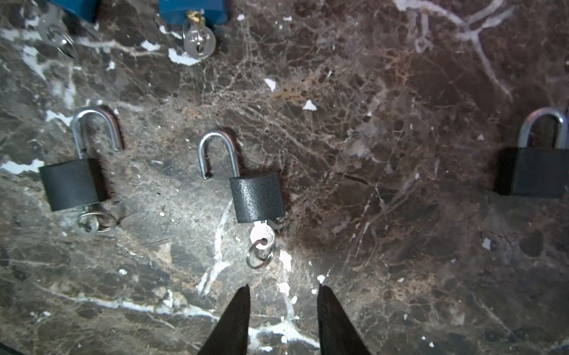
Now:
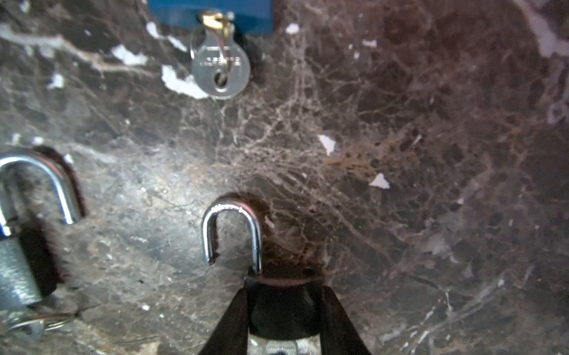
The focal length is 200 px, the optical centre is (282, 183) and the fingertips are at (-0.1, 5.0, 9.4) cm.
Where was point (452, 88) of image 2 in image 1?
[345, 38]
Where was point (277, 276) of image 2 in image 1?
[248, 177]
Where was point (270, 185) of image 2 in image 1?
[238, 116]
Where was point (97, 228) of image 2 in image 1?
[131, 156]
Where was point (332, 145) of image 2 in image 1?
[273, 85]
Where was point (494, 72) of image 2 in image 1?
[371, 24]
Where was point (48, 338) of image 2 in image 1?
[99, 242]
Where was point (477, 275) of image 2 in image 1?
[397, 171]
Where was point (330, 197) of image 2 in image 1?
[277, 120]
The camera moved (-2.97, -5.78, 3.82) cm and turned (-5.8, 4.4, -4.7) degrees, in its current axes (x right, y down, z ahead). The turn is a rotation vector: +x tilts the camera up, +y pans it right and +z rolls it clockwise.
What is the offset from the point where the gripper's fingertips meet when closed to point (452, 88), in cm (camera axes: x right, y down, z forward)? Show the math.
Same point in image 1: (345, 38)
Lens distortion: small
With the camera's turn undone = (345, 38) rotated by (5.8, -4.4, 4.7) degrees = (346, 14)
Shift in x = 346 - 452 = -106 px
Pixels from centre = 346 - 282 = 64 px
Depth = (focal length × move right - pixels from centre × move ahead) / shift = (200 × (-2.97) - 64 × 3.82) / (-106) = (-594 - 244.48) / (-106) = -838.48 / (-106) = 7.9 cm
Right of the camera ≈ 6.8 cm
Down from the camera ≈ -3.6 cm
Offset = (right, down, depth) - fingertips = (6.8, -3.6, 7.9) - (-0.1, 5.0, 9.4) = (6.9, -8.6, -1.5) cm
Is that point where the fingertips would close? no
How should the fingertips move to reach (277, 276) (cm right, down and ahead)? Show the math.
Same point in image 1: (248, 177)
Lens distortion: small
With the camera's turn undone = (248, 177) rotated by (5.8, -4.4, 4.7) degrees = (233, 153)
Shift in y = 153 - 276 = -123 px
Pixels from centre = 153 - 183 = -30 px
Depth = (focal length × move down - pixels from centre × move ahead) / shift = (200 × (-5.78) - (-30) × 3.82) / (-123) = (-1156 - (-114.6)) / (-123) = -1041.4 / (-123) = 8.5 cm
Right of the camera ≈ -0.2 cm
Down from the camera ≈ 3.7 cm
Offset = (right, down, depth) - fingertips = (-0.2, 3.7, 8.5) - (-0.1, 5.0, 9.4) = (-0.1, -1.3, -0.9) cm
Is that point where the fingertips would close? maybe
